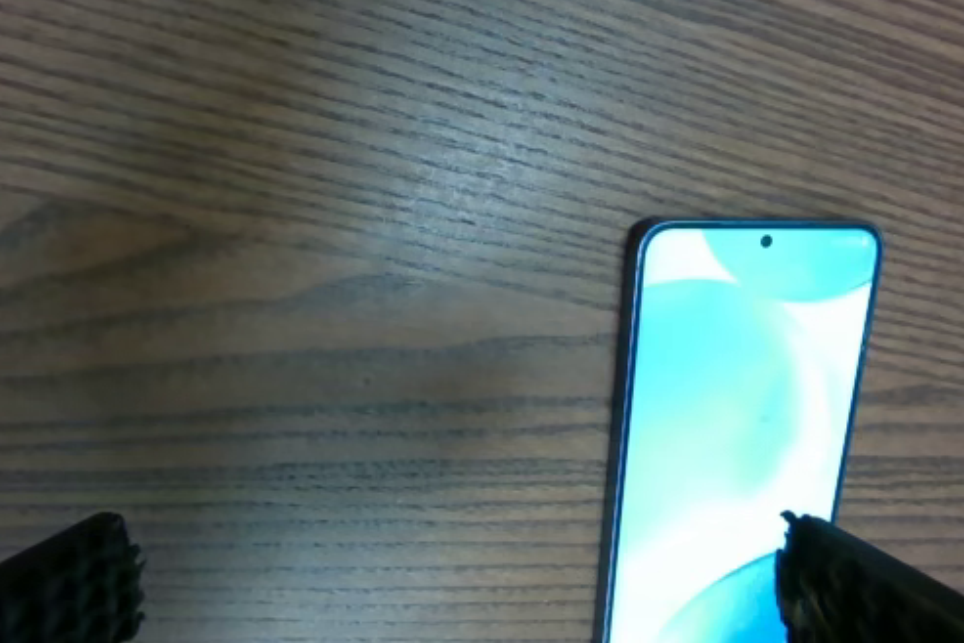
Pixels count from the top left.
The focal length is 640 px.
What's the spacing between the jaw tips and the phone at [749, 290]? 125 mm
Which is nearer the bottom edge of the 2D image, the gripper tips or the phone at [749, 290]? the gripper tips
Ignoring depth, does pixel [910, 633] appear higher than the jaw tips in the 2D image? no
